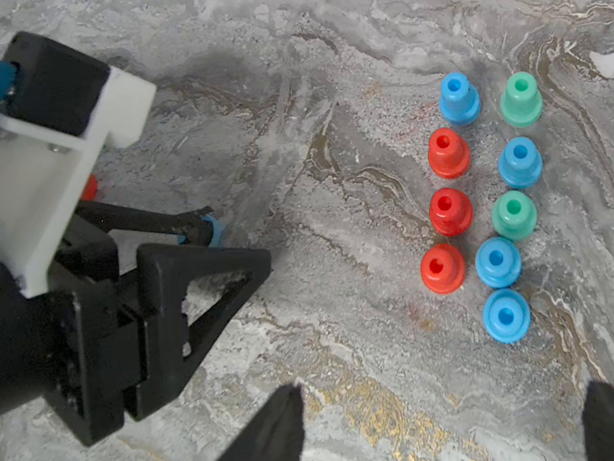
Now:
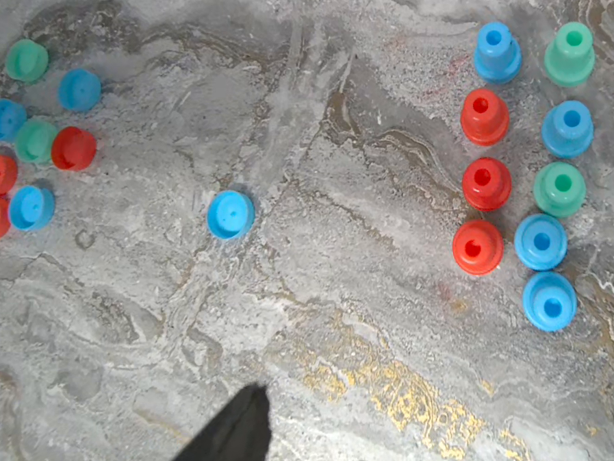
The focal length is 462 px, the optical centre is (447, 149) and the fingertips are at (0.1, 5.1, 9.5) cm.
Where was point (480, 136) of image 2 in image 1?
[444, 170]
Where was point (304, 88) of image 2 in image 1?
[291, 132]
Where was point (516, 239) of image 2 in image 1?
[477, 261]
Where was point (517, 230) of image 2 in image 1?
[477, 253]
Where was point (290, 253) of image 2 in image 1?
[273, 280]
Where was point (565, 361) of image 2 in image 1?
[522, 372]
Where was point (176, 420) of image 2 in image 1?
[159, 445]
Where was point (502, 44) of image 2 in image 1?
[462, 90]
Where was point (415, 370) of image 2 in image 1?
[386, 386]
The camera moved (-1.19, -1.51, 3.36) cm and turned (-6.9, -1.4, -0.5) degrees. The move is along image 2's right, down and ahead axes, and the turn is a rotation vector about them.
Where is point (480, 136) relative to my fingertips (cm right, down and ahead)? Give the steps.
In image 1: (444, 170)
Lens distortion: small
Without the rotation = (444, 170) rotated by (6.9, 1.4, 0.5) degrees = (455, 114)
Disparity in x = 455 - 480 = -25 px
Pixels from centre = 455 - 447 = 8 px
Depth = (focal length * move right - pixels from centre * move ahead) / disparity = (462 * (-1.19) - 8 * 3.36) / (-25) = (-549.78 - 26.88) / (-25) = -576.66 / (-25) = 23.1 cm
Right of the camera = (x - centre x) * depth / focal length = (480 - 447) * 23.1 / 462 = 1.7 cm
Down from the camera = (y - centre y) * depth / focal length = (136 - 149) * 23.1 / 462 = -0.7 cm
Offset = (right, down, depth) - fingertips = (1.7, -0.7, 23.1) - (0.1, 5.1, 9.5) = (1.6, -5.8, 13.6) cm
Would closing now pinch that exact spot? no
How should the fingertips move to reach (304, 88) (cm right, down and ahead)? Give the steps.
In image 1: (291, 132)
Lens distortion: small, but non-square pixels can throw off triangulation
Depth ≈ 28.0 cm
Right of the camera ≈ -8.6 cm
Down from the camera ≈ -3.4 cm
Offset = (right, down, depth) - fingertips = (-8.6, -3.4, 28.0) - (0.1, 5.1, 9.5) = (-8.7, -8.5, 18.5) cm
Would closing now pinch that exact spot? no
